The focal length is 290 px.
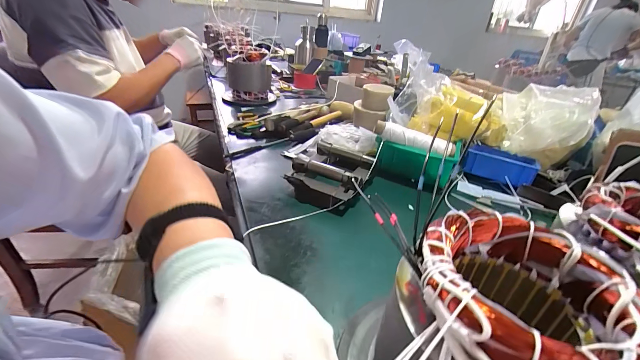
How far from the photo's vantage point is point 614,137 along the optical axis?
569 mm

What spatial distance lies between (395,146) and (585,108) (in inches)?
15.54

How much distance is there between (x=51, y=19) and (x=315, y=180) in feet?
2.269

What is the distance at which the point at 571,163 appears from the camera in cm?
66.4

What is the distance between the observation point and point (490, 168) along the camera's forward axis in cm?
65.2

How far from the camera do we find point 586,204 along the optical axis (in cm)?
31.2

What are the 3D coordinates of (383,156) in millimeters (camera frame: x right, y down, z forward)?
(140, -52, 639)

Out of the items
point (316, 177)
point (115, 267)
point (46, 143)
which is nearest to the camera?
point (46, 143)

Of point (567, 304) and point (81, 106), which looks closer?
point (567, 304)

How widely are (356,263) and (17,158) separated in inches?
14.44

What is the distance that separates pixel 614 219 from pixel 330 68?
1375mm

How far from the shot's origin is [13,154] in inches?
7.18

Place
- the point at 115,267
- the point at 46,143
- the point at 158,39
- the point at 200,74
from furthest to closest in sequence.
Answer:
the point at 200,74 → the point at 158,39 → the point at 115,267 → the point at 46,143

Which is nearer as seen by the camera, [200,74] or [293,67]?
[293,67]

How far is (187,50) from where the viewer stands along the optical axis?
2.970 ft

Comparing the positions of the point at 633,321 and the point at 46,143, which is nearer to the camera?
the point at 633,321

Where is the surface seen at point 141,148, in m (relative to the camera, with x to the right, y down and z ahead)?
(-0.163, -0.029, 0.264)

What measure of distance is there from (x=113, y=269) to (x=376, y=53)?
1490mm

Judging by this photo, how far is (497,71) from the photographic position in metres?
1.658

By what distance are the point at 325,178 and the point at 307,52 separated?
1.109 m

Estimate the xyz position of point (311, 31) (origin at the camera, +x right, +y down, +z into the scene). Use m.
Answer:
(-0.039, -0.696, 1.352)

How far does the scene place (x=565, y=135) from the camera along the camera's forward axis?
61.6cm

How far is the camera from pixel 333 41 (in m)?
1.686
